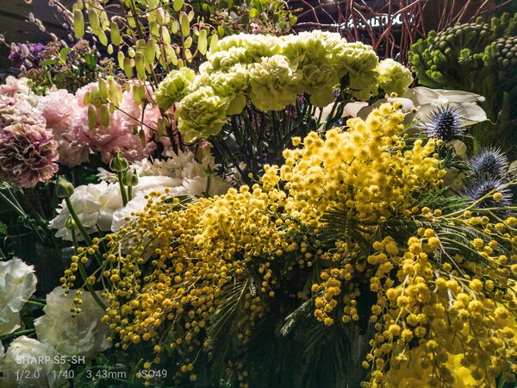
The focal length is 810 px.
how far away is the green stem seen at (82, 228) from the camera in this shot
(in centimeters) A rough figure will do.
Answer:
68 cm.
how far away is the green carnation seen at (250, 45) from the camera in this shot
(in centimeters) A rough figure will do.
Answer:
69 cm.
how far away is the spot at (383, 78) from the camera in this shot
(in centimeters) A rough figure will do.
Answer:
73 cm.
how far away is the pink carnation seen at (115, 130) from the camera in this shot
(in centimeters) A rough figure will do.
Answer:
78 cm.
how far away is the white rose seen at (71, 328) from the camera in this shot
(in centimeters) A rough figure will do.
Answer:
70 cm.
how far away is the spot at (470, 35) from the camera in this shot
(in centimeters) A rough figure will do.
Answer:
79 cm.
